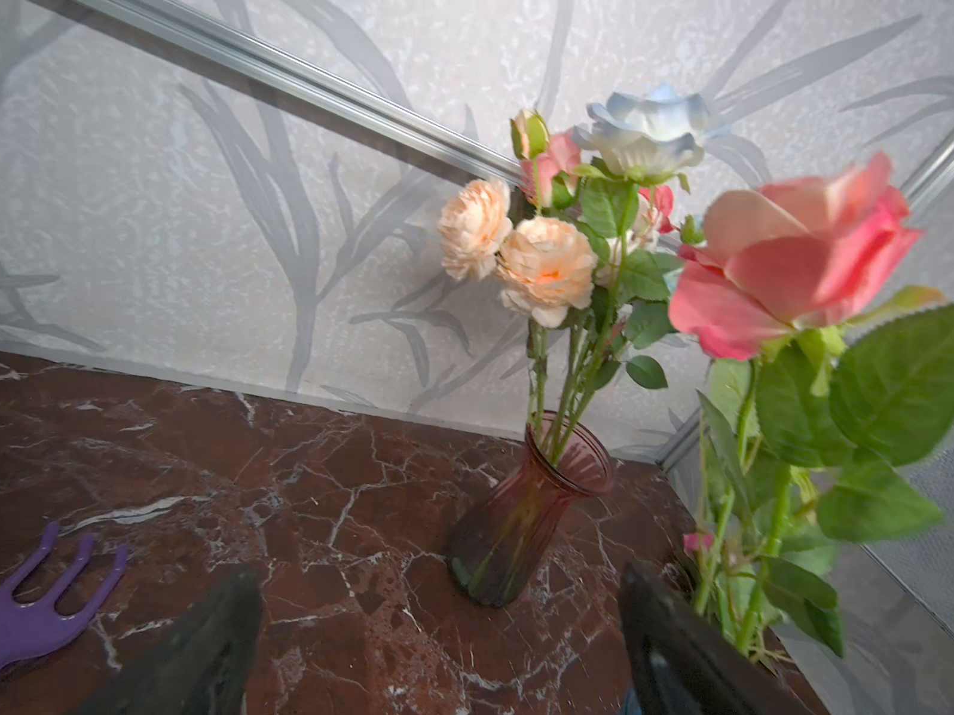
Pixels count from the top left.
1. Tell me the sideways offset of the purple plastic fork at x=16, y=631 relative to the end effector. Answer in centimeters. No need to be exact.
left 32cm
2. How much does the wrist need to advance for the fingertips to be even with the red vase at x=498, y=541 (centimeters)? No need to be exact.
24cm
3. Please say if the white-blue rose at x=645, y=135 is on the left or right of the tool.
right
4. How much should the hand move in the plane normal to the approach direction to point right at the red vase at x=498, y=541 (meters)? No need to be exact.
right 0.07m; down 0.28m
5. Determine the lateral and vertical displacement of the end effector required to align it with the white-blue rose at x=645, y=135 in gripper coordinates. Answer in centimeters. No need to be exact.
right 13cm; up 9cm
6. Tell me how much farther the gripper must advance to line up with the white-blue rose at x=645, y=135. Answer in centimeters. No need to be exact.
22cm
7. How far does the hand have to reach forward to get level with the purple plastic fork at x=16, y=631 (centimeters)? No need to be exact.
12cm
